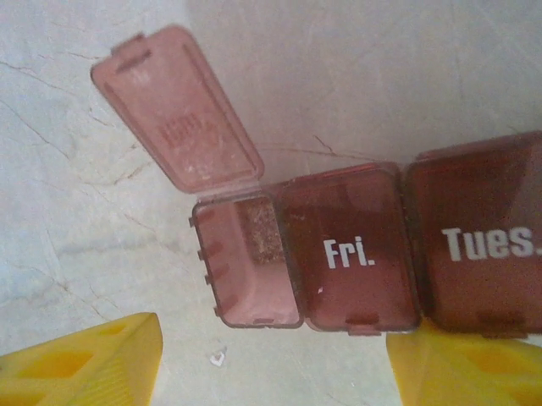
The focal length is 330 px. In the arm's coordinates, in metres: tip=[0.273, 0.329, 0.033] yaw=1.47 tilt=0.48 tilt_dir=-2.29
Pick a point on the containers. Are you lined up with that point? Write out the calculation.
Containers: pixel (355, 253)
Spot straight below the gripper: (295, 298)
Error right in the image ≈ 0.022 m
Error up in the image ≈ 0.026 m
Image right, in the arm's axes = (cos(yaw), sin(yaw)) = (cos(1.47), sin(1.47)) = (0.101, 0.995)
Image up, in the arm's axes = (-sin(yaw), cos(yaw)) = (-0.995, 0.101)
Move = error right × image right + error up × image up = 0.022 × (0.101, 0.995) + 0.026 × (-0.995, 0.101) = (-0.024, 0.025) m
Goal = tip + move = (0.273, 0.329) + (-0.024, 0.025) = (0.249, 0.354) m
Distance to move = √((-0.024)² + 0.025²) = 0.035 m
Lined up (within 0.02 m)? 0.035 ≥ 0.02, so no
